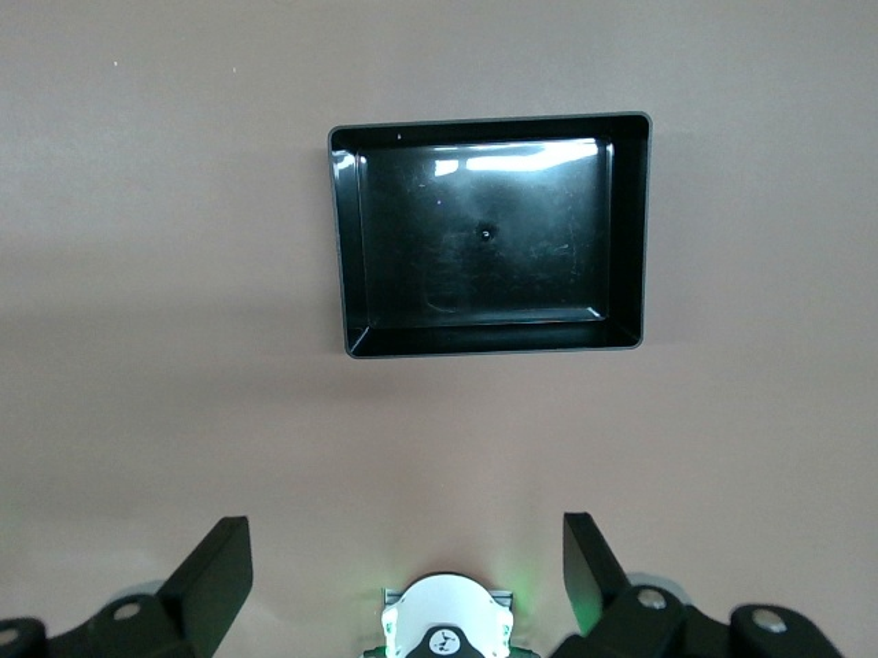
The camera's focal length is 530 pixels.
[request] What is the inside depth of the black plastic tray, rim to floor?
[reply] Approximately 71 mm.
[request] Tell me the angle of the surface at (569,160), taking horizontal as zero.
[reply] Approximately 0 degrees.
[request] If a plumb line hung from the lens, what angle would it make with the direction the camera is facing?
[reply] Approximately 13 degrees.
